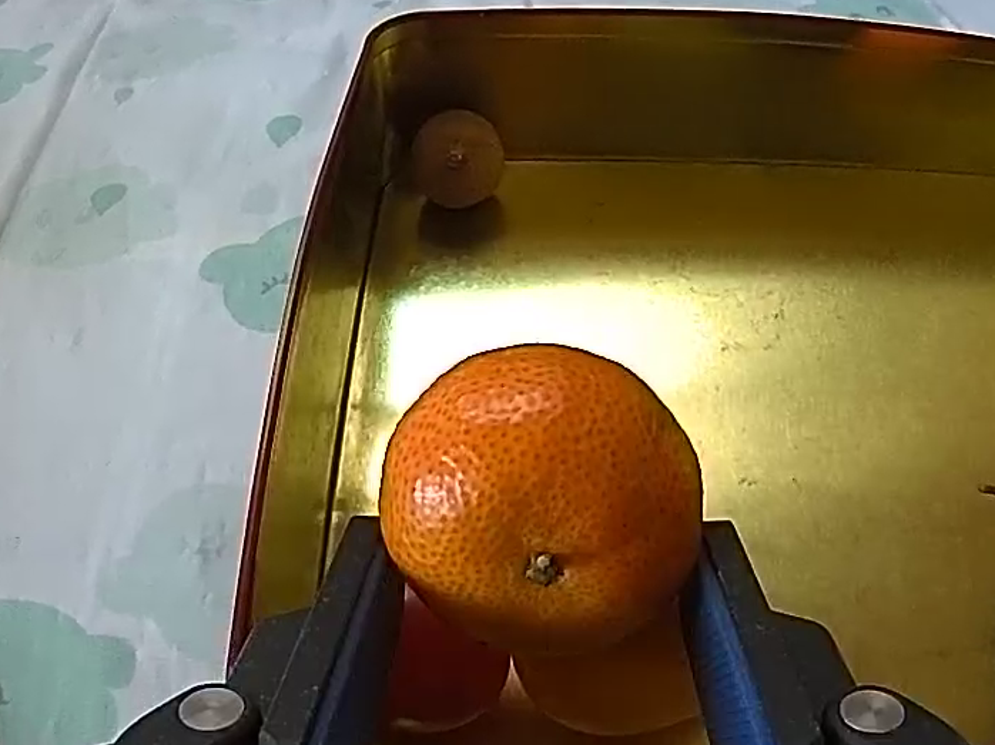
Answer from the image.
**Of the gold tin tray near x=901, y=268 and the red tomato near x=449, y=680, which sits deeper in the scene?**
gold tin tray

**How wide should I open the fingers to get around the orange near x=536, y=499? (in mm) Digits only.**
39

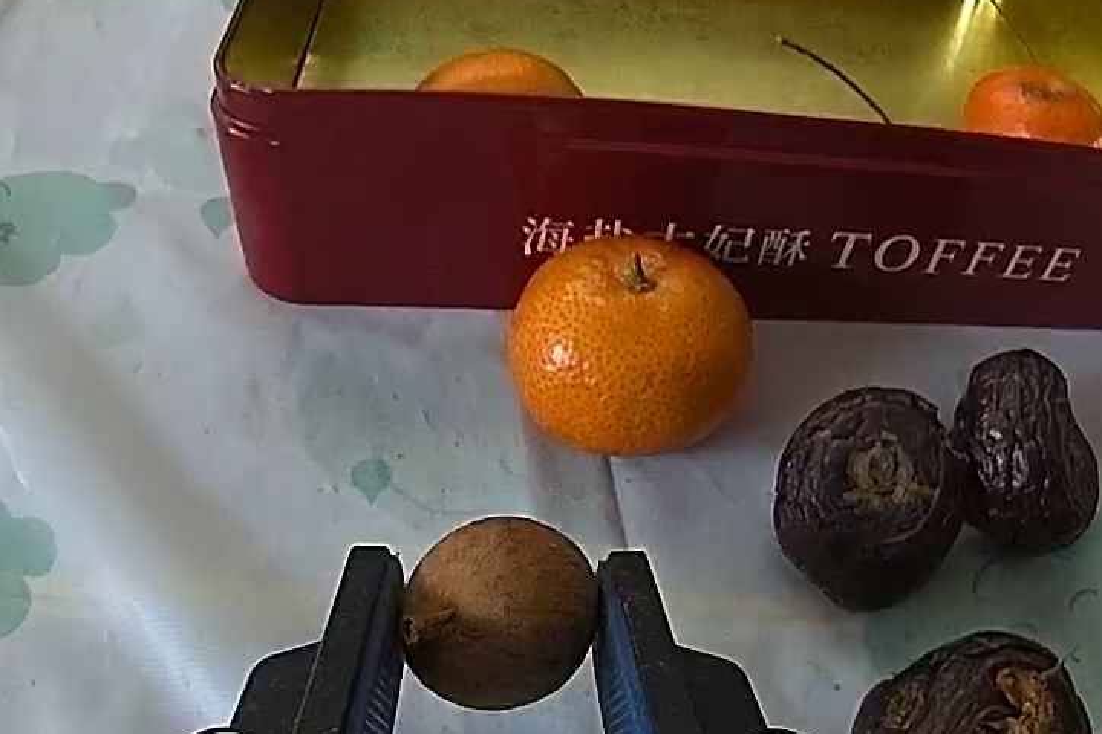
**How wide should I open the fingers to get around the fruit near x=628, y=335? (in mm) Digits only.**
42

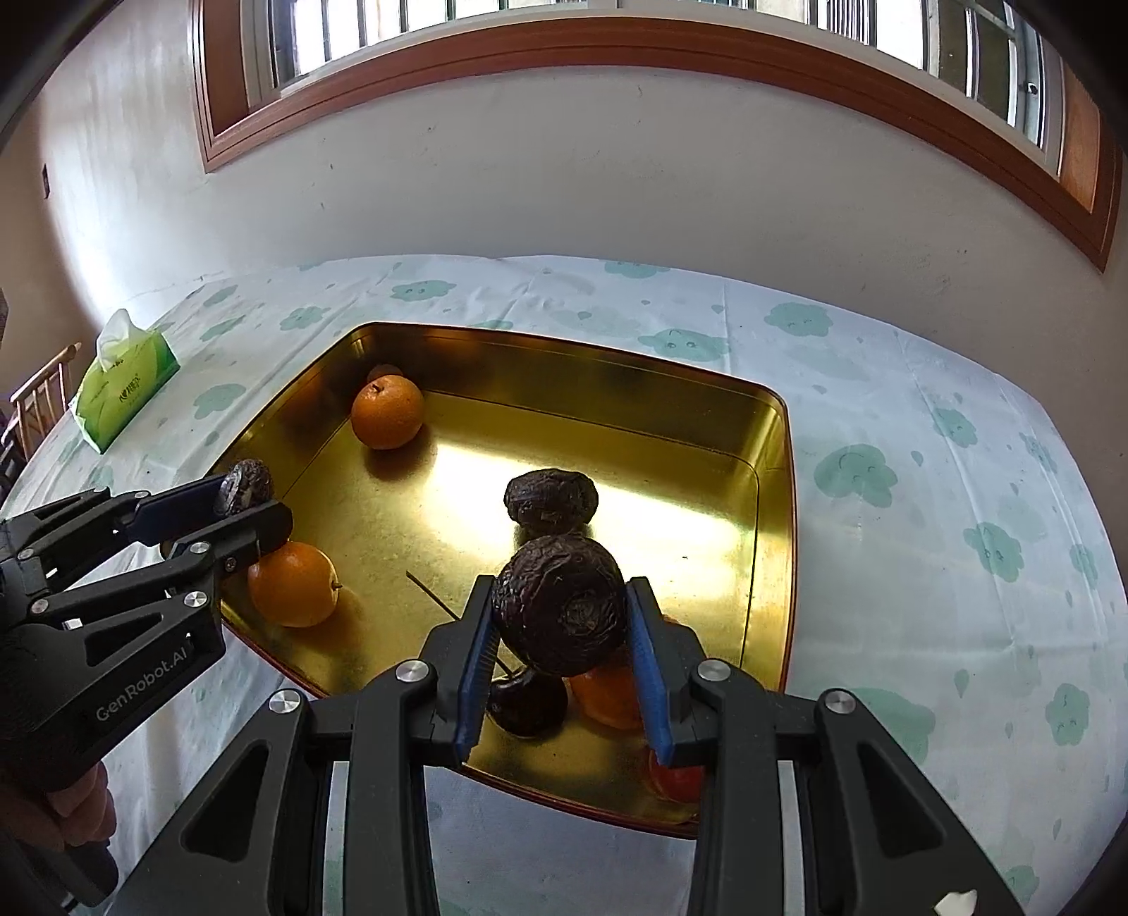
**How wide should I open the fingers to get around the dark fruit near x=558, y=599? (in mm) Digits only.**
34

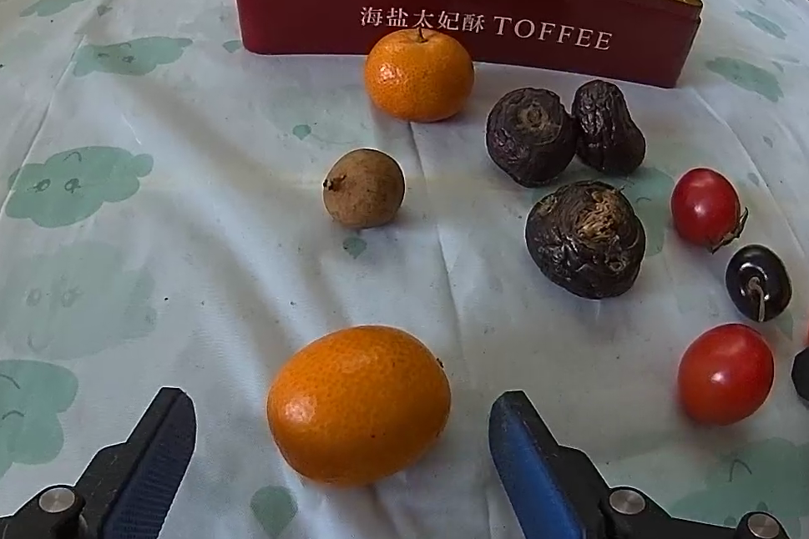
**How wide should I open the fingers to get around the small brownish fruit near x=363, y=188? (in mm) Digits only.**
25

